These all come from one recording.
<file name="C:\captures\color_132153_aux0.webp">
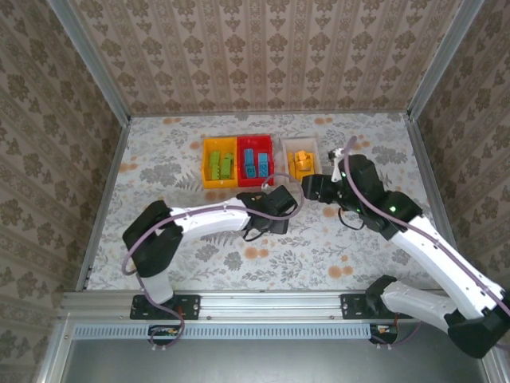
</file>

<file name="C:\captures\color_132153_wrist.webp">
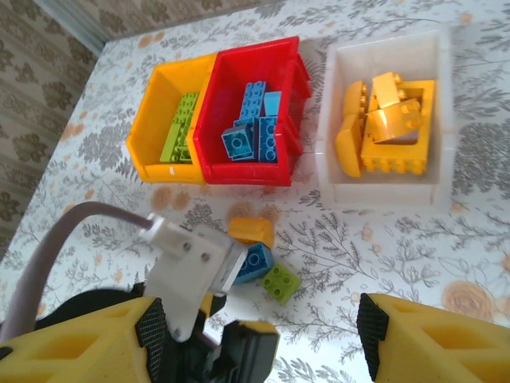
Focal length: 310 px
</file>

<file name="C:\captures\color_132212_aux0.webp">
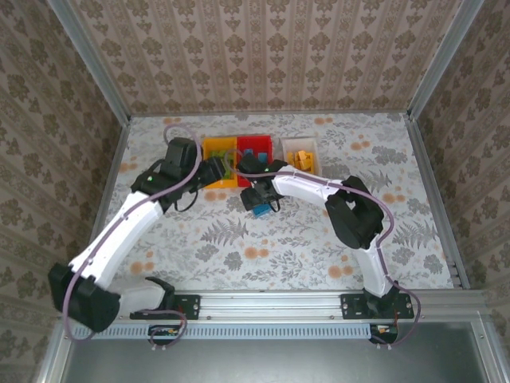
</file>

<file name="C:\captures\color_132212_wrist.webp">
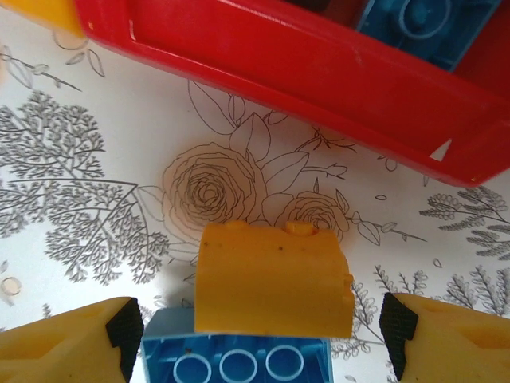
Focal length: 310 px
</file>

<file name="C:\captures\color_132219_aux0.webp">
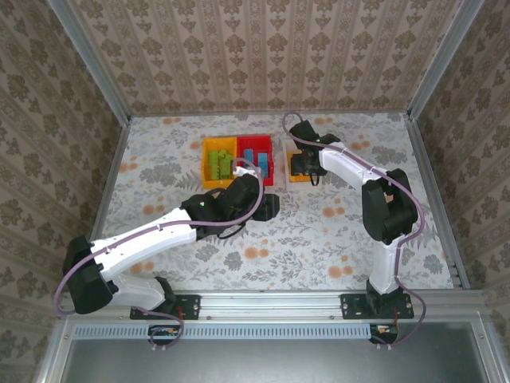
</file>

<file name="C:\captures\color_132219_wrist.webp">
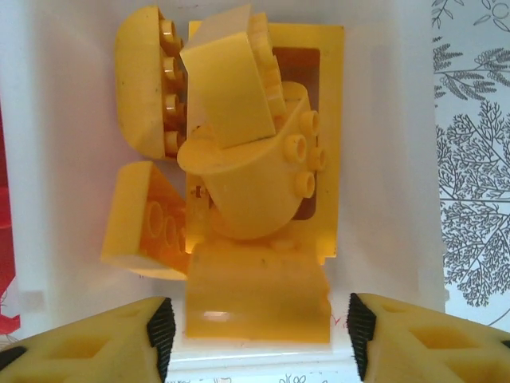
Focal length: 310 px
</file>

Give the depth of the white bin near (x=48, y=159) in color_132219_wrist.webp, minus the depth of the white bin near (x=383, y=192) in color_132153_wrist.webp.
-216 mm
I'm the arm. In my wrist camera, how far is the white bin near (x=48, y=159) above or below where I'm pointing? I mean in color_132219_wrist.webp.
up: 43 mm
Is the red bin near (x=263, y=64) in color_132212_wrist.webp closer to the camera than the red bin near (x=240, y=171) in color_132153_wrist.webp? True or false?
true
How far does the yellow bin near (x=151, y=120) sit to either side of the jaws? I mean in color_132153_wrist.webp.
left: 160 mm
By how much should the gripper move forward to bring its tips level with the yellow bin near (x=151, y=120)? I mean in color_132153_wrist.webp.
approx. 408 mm
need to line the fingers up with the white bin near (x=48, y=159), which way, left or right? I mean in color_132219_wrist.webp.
left
